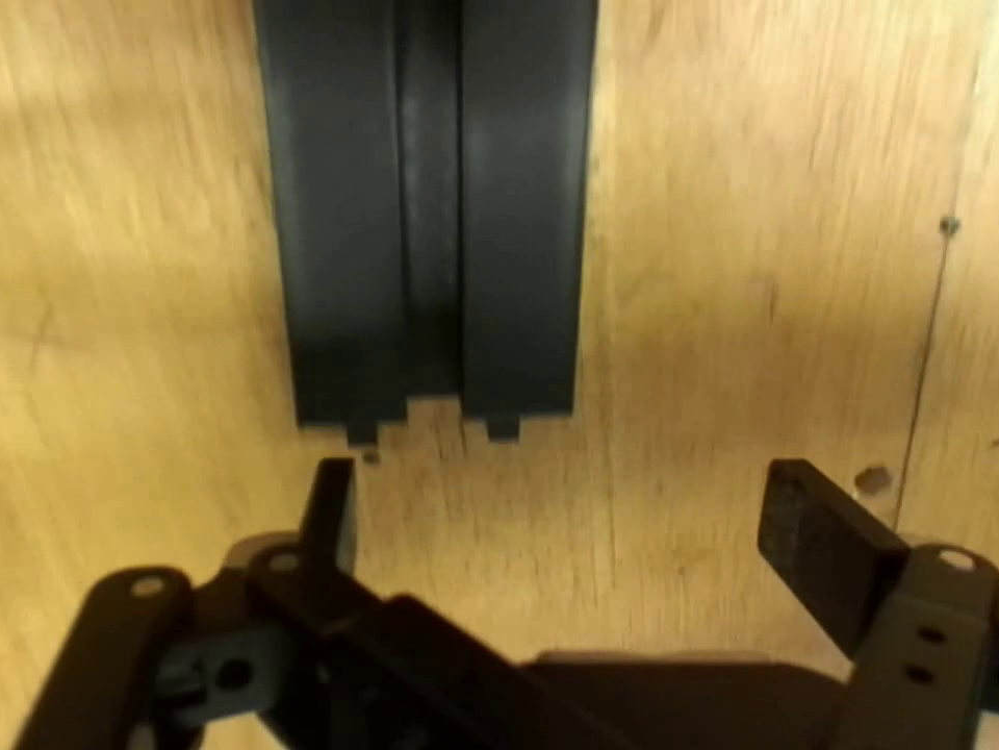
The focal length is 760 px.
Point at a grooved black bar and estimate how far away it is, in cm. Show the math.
Position in the image: (528, 40)
Edge pixels: (462, 209), (583, 209)
Apparent span = 583 − 462 = 121 px
Physical span ≈ 2.6 cm
Distance = focal length × physical span / apparent span = 760 × 2.6 / 121 = 16.3 cm
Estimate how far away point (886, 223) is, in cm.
17.4
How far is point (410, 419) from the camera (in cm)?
19.1
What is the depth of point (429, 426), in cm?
19.3
